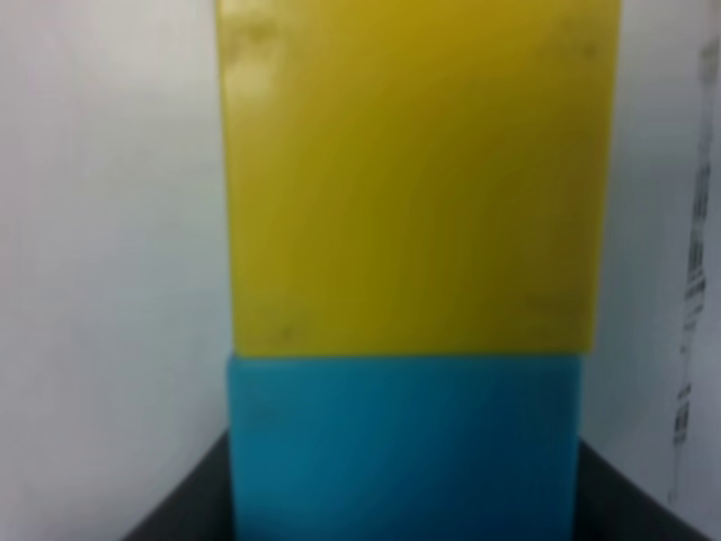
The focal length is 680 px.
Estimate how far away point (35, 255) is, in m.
0.107
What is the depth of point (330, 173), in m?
0.081
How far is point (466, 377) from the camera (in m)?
0.086
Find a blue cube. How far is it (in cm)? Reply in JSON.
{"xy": [407, 444], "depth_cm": 8.8}
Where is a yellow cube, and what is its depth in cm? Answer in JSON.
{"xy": [411, 168], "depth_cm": 8.1}
